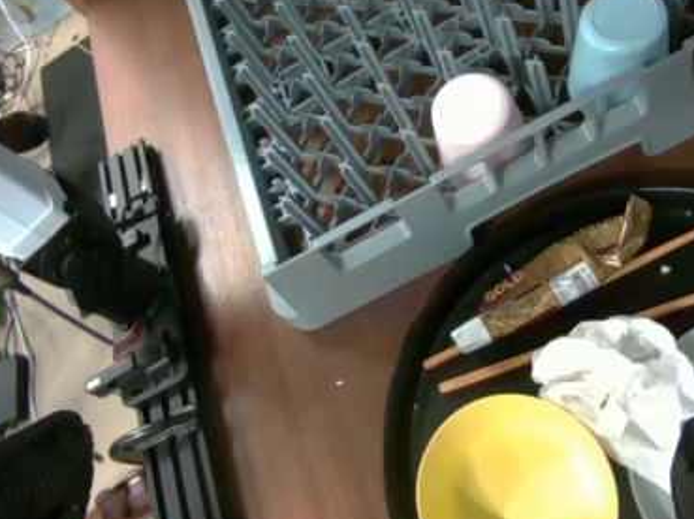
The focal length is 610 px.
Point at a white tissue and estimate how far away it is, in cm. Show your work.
Position in the image: (615, 375)
Edge pixels: (595, 432), (674, 340)
Size in pixels = sqrt((674 - 595)^2 + (432 - 340)^2) = 121 px
True size: about 7.7 cm
Distance = focal length * true size / size in pixels = 610 * 7.7 / 121 = 38.8 cm
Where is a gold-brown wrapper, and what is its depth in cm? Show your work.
Position in the image: (602, 245)
Edge pixels: (483, 320), (649, 219)
Size in pixels = sqrt((649 - 483)^2 + (320 - 219)^2) = 194 px
True size: about 14.0 cm
Distance = focal length * true size / size in pixels = 610 * 14.0 / 194 = 44.0 cm
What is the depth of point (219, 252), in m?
0.592
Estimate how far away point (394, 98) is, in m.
0.561
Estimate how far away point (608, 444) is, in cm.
36.5
